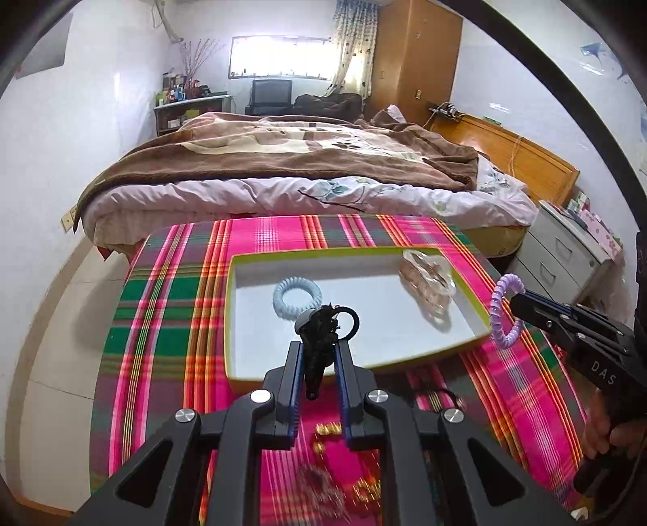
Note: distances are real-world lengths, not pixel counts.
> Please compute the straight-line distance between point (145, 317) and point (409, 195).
Approximately 74 centimetres.
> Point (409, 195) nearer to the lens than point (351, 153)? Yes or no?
Yes.
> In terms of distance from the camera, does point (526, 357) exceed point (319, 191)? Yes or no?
No.
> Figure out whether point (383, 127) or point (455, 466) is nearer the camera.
Point (455, 466).
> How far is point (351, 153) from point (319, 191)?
Approximately 44 centimetres.
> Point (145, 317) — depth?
Approximately 23 centimetres.
